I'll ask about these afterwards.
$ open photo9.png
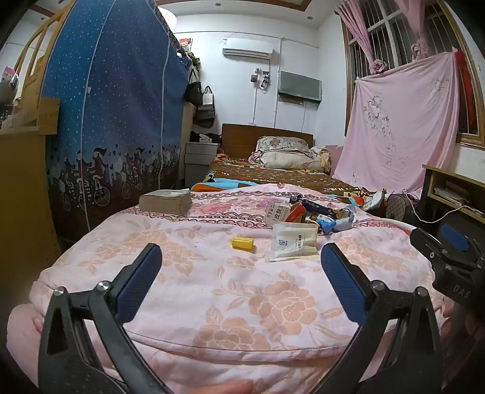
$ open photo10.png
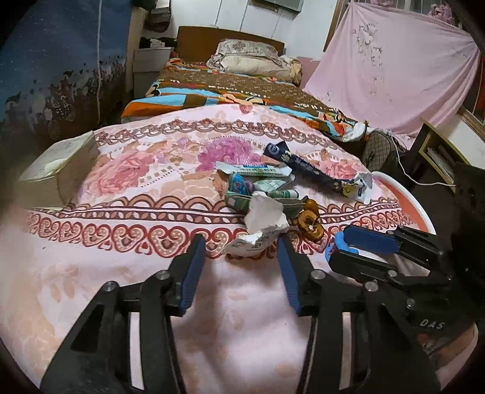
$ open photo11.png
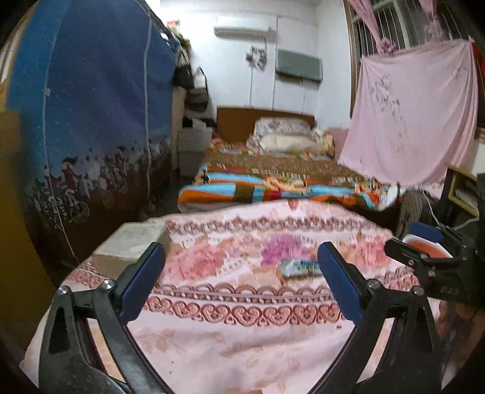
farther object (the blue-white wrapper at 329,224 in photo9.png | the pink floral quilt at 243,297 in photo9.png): blue-white wrapper
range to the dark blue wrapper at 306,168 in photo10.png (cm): 19.4
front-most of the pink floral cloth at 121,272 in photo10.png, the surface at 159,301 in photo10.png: surface at 159,301 in photo10.png
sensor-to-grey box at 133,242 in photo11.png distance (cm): 23.3
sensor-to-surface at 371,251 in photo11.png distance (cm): 25.2
